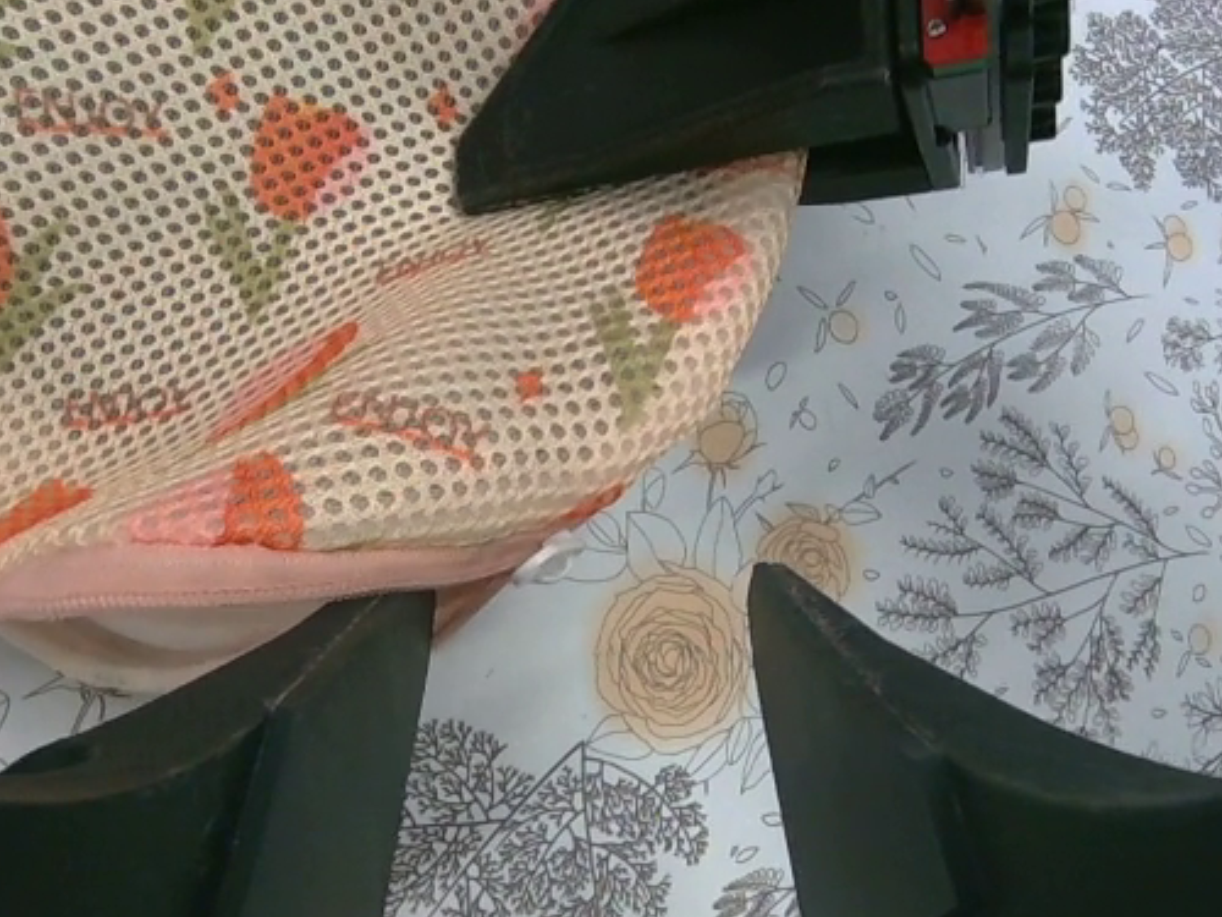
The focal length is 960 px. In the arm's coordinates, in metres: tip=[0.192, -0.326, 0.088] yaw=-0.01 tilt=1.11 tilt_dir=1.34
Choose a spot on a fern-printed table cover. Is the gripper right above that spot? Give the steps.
Fern-printed table cover: at (1064, 416)
Where the gripper would land: (473, 602)
Error right in the image ≈ 0.171 m
Error up in the image ≈ 0.056 m
Image right, in the arm's axes = (cos(yaw), sin(yaw)) = (cos(-0.01), sin(-0.01)) = (1.000, -0.010)
Image up, in the arm's axes = (-sin(yaw), cos(yaw)) = (0.010, 1.000)
Move = error right * image right + error up * image up = 0.171 * (1.000, -0.010) + 0.056 * (0.010, 1.000) = (0.172, 0.054) m
Goal = tip + move = (0.192, -0.326) + (0.172, 0.054) = (0.364, -0.272) m
Distance to move = sqrt(0.172^2 + 0.054^2) = 0.180 m
Lined up (within 0.02 m)? 0.180 >= 0.02, so no
